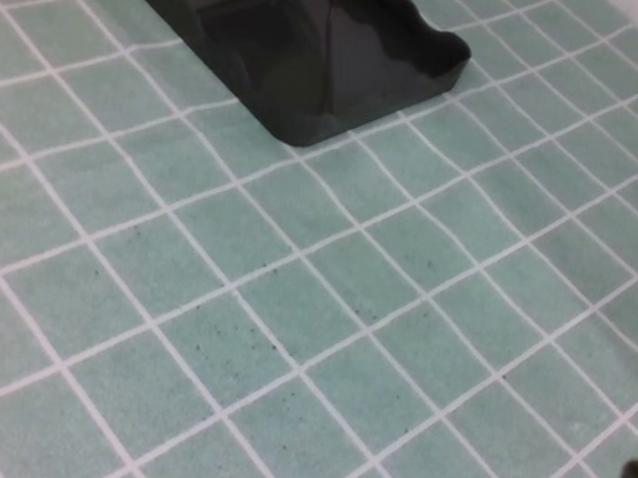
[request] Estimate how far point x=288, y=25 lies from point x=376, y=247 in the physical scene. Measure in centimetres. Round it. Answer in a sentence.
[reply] Point x=376, y=247 and point x=288, y=25 are 18 cm apart.
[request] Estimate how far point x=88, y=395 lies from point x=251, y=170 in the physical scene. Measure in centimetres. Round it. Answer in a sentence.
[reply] Point x=251, y=170 and point x=88, y=395 are 15 cm apart.
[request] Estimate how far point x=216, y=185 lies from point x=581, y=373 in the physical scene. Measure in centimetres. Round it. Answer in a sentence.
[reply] Point x=581, y=373 and point x=216, y=185 are 19 cm apart.
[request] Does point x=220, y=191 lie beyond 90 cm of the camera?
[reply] no
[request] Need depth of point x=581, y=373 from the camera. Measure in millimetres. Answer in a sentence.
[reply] Looking through the camera, point x=581, y=373 is about 418 mm away.
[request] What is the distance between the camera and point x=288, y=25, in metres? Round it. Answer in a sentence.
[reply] The depth of point x=288, y=25 is 0.55 m.
